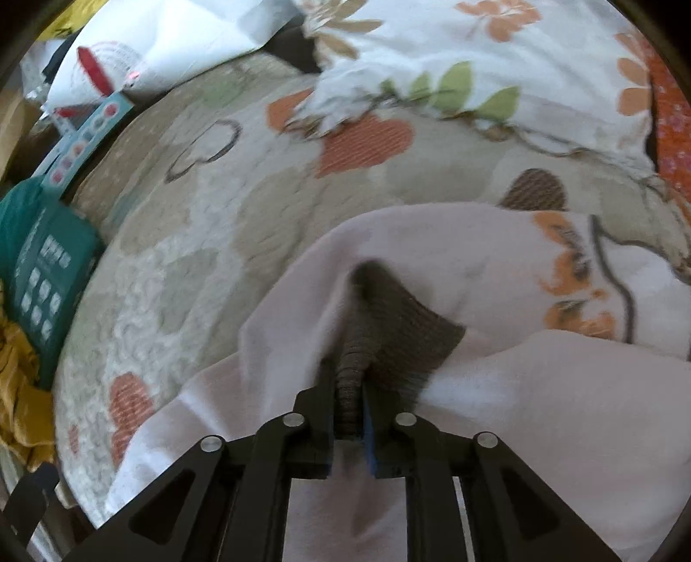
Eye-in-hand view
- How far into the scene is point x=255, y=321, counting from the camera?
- Looks like 14cm.
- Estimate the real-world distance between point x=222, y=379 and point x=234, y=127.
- They're about 29cm apart.
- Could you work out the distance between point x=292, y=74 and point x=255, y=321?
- Approximately 42cm.
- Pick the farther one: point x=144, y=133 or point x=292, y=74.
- Point x=292, y=74.
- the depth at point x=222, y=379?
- I'd estimate 14cm.
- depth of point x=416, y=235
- That's 15cm.
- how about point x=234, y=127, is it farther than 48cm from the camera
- Nope.
